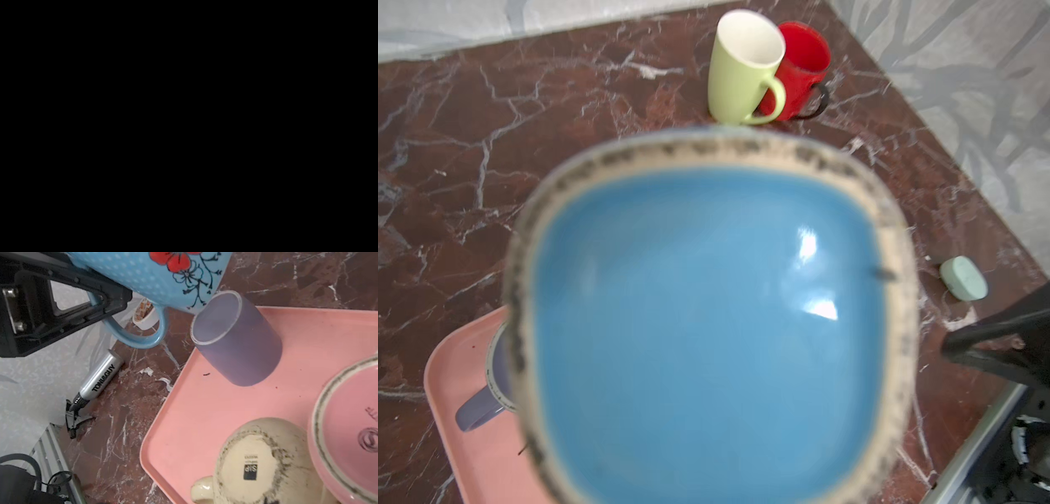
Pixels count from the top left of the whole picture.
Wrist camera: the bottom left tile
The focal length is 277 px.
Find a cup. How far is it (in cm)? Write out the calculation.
Position in the image: (237, 339)
Endpoints: (212, 365), (262, 315)
Span in the image = √((262 − 212)² + (365 − 315)²) = 71 px
Real span ≈ 8.0 cm
Depth = focal length × real span ÷ span in the image = 277 × 8.0 ÷ 71 = 31.2 cm
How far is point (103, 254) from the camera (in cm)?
15.6
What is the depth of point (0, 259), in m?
0.160
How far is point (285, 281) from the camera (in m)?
0.406
